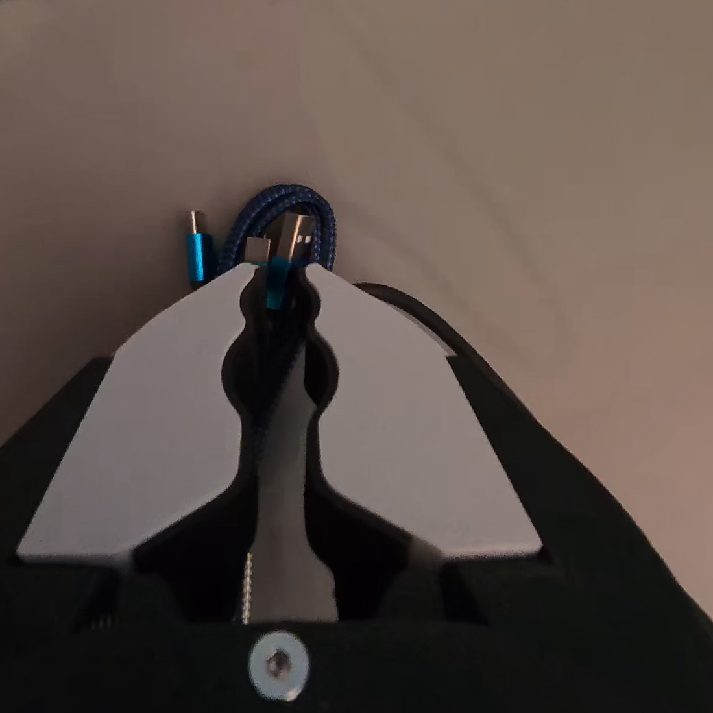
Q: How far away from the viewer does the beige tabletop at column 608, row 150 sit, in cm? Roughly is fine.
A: The beige tabletop at column 608, row 150 sits about 16 cm away.
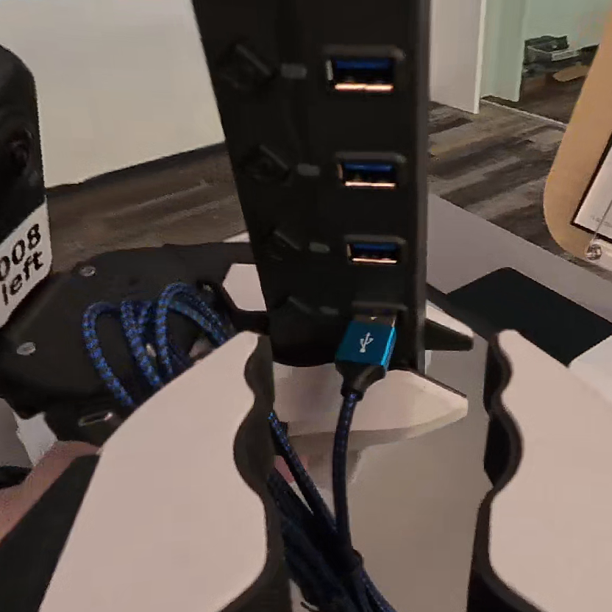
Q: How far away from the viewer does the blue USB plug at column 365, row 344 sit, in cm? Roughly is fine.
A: The blue USB plug at column 365, row 344 sits about 16 cm away.
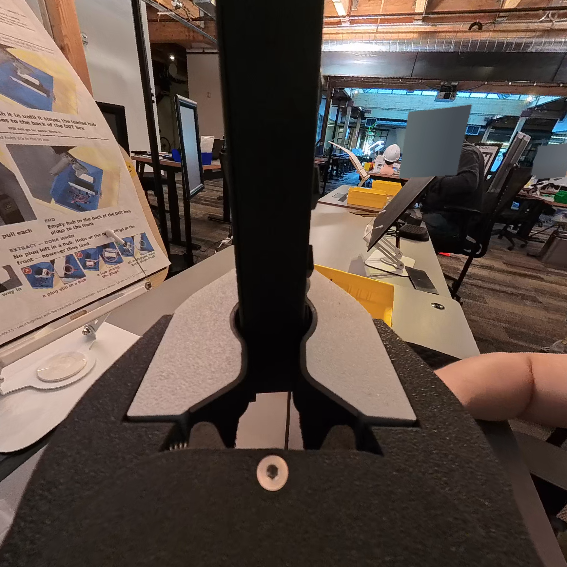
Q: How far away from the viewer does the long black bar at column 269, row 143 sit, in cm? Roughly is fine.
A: The long black bar at column 269, row 143 sits about 6 cm away.
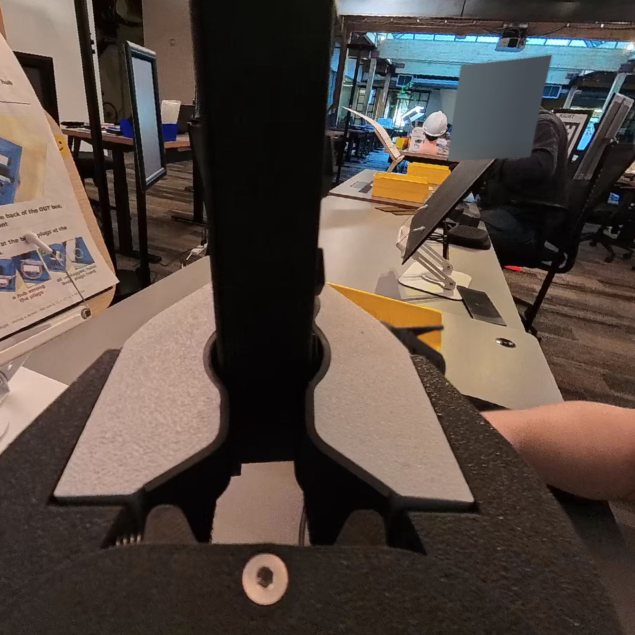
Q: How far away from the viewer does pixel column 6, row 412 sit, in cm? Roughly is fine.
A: Pixel column 6, row 412 sits about 41 cm away.
